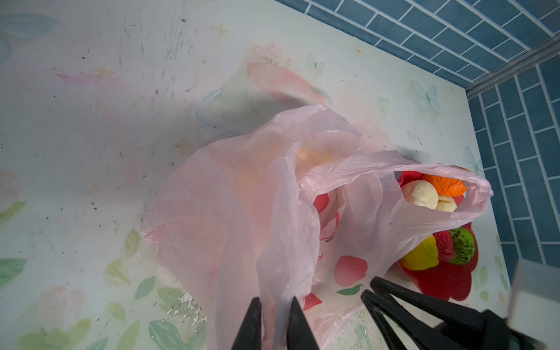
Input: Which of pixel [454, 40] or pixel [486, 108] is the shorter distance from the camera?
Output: Pixel [454, 40].
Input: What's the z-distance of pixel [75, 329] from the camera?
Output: 20.8 centimetres.
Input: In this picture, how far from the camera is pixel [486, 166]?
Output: 62.5 centimetres.
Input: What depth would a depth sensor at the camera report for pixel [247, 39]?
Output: 36.4 centimetres.
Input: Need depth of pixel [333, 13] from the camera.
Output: 45.8 centimetres.
